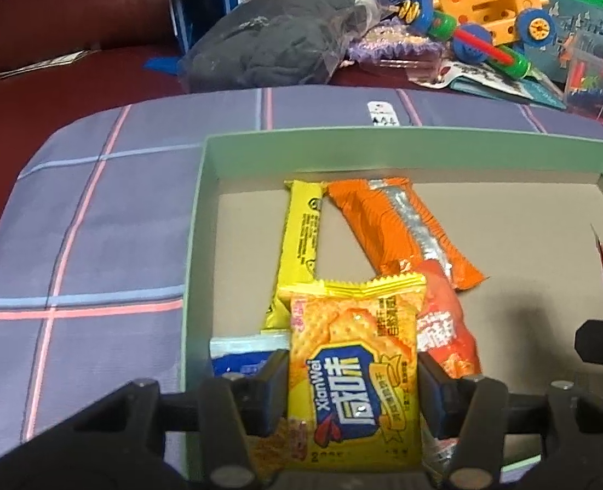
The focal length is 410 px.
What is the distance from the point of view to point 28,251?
0.290m

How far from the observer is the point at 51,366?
0.747ft

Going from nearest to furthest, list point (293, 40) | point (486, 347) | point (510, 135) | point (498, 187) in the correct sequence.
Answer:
point (486, 347)
point (510, 135)
point (498, 187)
point (293, 40)

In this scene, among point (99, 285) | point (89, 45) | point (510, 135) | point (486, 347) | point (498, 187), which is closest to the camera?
point (486, 347)

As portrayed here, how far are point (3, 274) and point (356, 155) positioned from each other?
30.9 centimetres

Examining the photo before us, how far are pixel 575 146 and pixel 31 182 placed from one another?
1.733 feet

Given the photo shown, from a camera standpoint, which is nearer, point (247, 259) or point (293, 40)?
point (247, 259)

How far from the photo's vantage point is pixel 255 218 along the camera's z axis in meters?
0.305

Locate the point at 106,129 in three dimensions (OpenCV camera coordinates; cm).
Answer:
(-21.6, -12.6, 40.0)

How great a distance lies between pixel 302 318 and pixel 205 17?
24.19 inches

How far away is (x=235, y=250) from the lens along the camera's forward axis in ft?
0.939

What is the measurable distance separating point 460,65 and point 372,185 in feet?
1.290

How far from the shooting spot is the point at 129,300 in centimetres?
26.1

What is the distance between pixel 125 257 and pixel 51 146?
216mm

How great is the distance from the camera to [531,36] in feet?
1.737

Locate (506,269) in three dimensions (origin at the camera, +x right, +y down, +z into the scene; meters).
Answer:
(0.150, 0.018, 0.273)

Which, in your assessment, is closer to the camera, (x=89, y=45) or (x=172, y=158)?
(x=172, y=158)

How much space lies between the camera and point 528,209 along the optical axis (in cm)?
31.5

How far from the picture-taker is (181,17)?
57.1 centimetres

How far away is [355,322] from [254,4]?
0.509m

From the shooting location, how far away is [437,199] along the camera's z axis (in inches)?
12.59

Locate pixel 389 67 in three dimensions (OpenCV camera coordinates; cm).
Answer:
(12.2, -26.0, 54.9)

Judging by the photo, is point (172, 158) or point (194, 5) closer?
point (172, 158)
